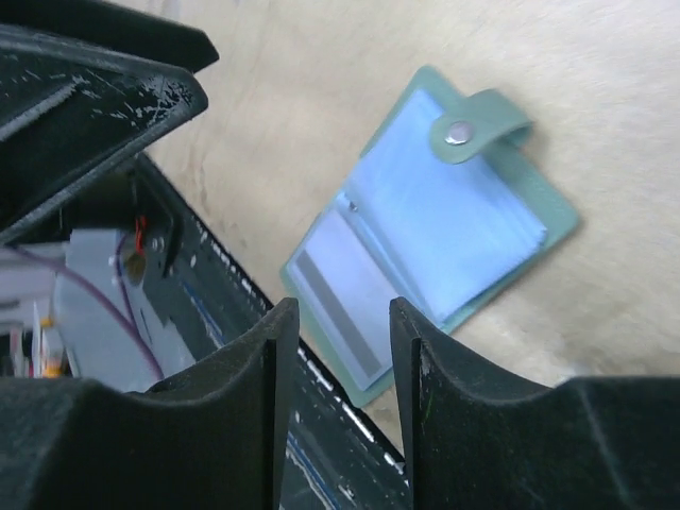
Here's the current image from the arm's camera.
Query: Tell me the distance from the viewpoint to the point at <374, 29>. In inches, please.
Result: 8.6
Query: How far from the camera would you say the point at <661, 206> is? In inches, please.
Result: 5.5
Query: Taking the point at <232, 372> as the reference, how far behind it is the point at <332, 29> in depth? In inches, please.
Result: 6.3
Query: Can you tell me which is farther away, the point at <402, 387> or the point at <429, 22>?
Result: point at <429, 22>
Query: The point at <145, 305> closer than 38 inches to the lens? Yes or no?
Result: yes
